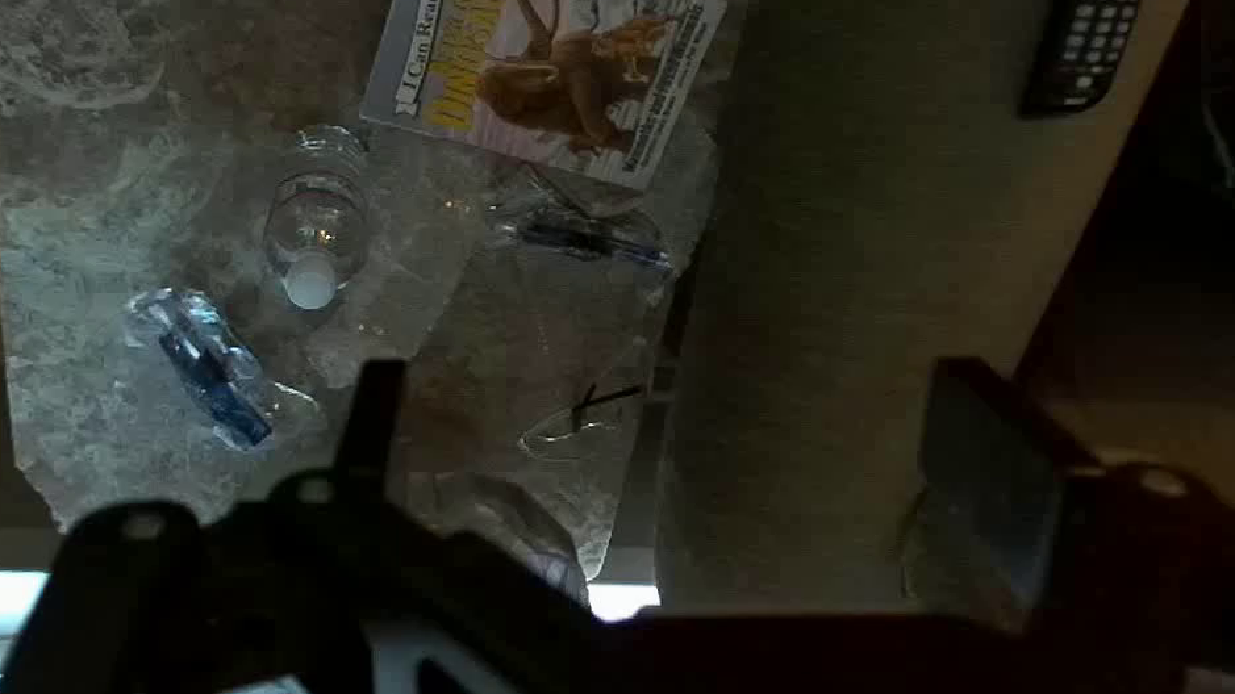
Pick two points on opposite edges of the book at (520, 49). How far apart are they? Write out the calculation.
Real size ≈ 22.3 cm
Edge pixels: (393, 3), (681, 107)
Size in pixels = √((681 − 393)² + (107 − 3)²) = 306 px
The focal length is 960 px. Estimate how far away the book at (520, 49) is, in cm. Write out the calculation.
Distance from the camera = focal length × real size ÷ size in pixels = 960 × 22.3 ÷ 306 = 70.0 cm
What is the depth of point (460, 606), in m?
0.087
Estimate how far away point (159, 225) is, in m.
0.725
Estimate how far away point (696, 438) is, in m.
0.799
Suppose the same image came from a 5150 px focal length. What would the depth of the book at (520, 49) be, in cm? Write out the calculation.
Distance from the camera = focal length × real size ÷ size in pixels = 5150 × 22.3 ÷ 306 = 375.3 cm
